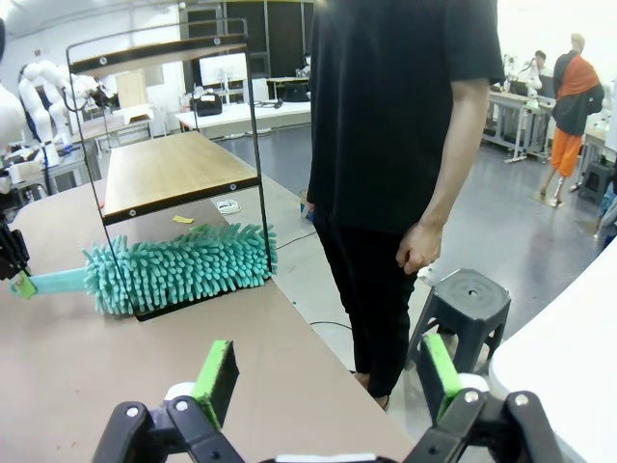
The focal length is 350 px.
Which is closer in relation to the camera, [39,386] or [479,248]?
[39,386]

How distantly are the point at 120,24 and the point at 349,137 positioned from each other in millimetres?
5923

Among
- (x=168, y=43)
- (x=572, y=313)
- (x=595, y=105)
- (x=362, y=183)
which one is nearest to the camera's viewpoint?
(x=168, y=43)

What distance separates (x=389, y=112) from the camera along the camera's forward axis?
0.533 meters

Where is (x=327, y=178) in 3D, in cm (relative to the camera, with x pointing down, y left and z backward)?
(-13.2, -3.7, -72.2)

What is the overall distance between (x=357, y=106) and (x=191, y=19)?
20.074 feet

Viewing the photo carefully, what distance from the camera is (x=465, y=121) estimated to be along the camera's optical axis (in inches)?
19.12

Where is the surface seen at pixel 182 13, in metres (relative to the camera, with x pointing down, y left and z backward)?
(-3.881, 2.165, -4.739)

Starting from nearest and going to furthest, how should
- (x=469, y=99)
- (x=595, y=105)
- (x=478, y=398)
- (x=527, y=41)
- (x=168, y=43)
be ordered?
(x=478, y=398) → (x=168, y=43) → (x=469, y=99) → (x=595, y=105) → (x=527, y=41)

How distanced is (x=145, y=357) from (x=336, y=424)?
0.246 m

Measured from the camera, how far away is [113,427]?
82mm

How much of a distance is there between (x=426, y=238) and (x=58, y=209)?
96.6cm

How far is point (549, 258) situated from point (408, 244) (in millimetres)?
1883

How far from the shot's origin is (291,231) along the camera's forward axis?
96.47 inches

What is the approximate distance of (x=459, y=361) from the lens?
1.062m

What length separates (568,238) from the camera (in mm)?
2041

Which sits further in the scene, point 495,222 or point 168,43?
point 495,222

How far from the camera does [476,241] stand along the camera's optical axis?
208.0 cm

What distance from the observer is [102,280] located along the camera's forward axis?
415 mm

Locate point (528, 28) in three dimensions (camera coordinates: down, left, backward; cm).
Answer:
(-316.0, -325.1, -369.1)

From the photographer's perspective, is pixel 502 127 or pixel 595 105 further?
pixel 502 127

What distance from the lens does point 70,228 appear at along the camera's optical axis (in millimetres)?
707

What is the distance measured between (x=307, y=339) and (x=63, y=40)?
20.560 ft
